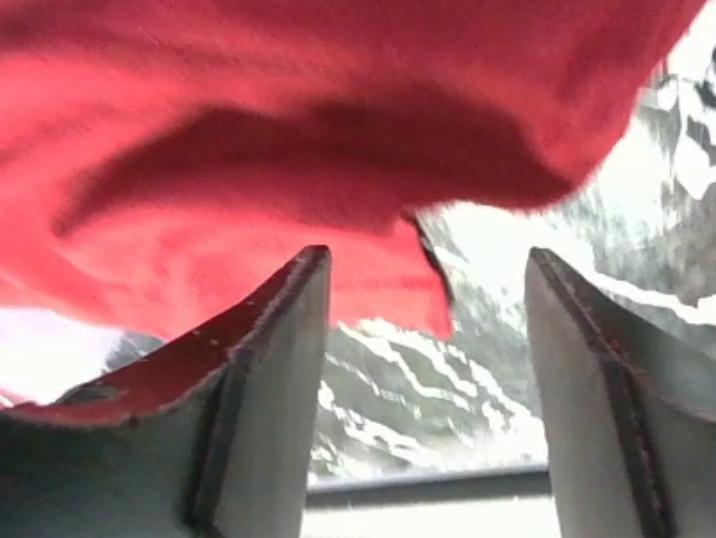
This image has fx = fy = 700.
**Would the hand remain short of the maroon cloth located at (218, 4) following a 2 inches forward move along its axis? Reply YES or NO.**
NO

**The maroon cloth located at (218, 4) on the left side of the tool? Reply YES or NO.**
YES

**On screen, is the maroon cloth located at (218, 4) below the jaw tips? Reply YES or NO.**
NO

